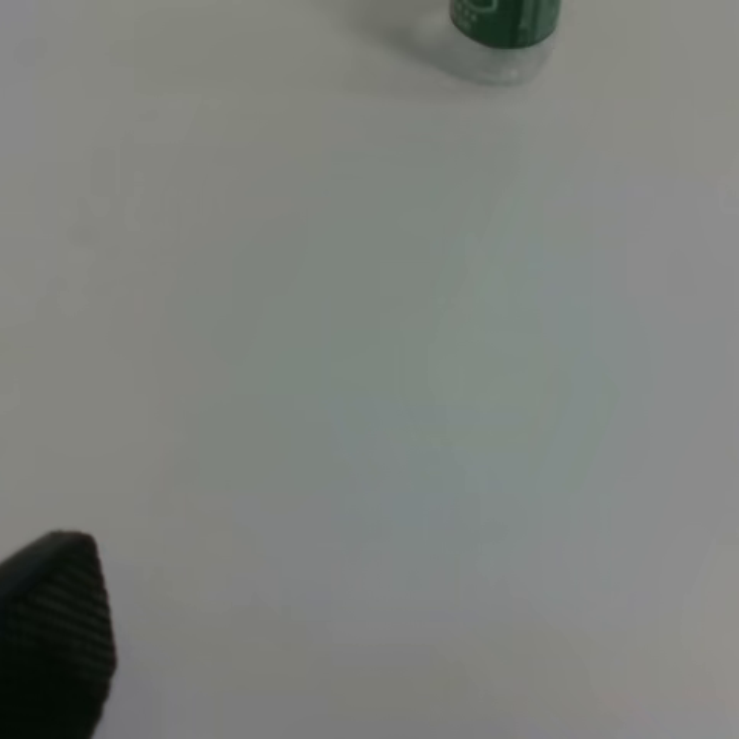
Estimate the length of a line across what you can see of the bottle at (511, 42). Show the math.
Physical span ≈ 5.1 cm
Edge pixels: (453, 42), (551, 42)
Span in the image = 551 - 453 = 98 px
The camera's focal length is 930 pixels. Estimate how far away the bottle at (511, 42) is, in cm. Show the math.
Depth = focal length · physical span / span in the image = 930 · 5.1 / 98 = 48.4 cm
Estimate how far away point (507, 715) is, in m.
0.28
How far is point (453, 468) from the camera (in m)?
0.34
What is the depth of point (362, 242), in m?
0.40
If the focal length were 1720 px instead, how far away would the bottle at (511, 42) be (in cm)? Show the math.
Depth = focal length · physical span / span in the image = 1720 · 5.1 / 98 = 89.5 cm
